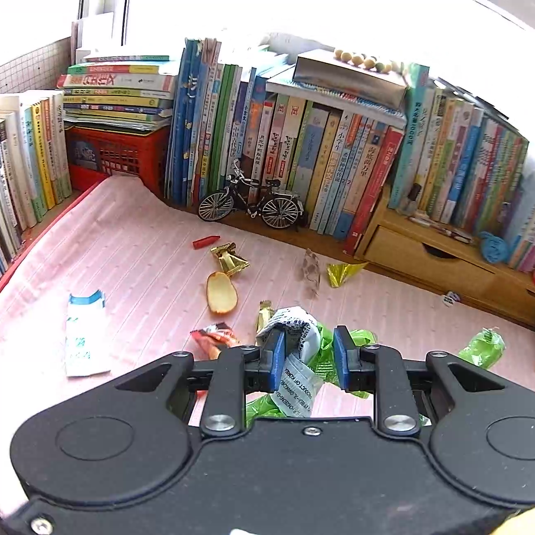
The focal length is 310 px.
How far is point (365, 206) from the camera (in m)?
0.477
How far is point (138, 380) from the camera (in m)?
0.076
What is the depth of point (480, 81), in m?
0.519
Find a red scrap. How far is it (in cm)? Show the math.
Pixel: (205, 242)
Endpoints: (192, 246), (220, 237)
Size in pixels = sqrt((220 - 192)**2 + (246 - 237)**2) = 29 px
Actual size ~ 4.7 cm
Depth = focal length * actual size / size in pixels = 310 * 4.7 / 29 = 50.2 cm
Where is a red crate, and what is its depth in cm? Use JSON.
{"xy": [116, 157], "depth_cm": 45.0}
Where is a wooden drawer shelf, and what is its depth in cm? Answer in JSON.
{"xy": [433, 259], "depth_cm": 49.6}
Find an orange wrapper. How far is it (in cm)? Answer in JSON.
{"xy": [215, 336], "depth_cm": 33.9}
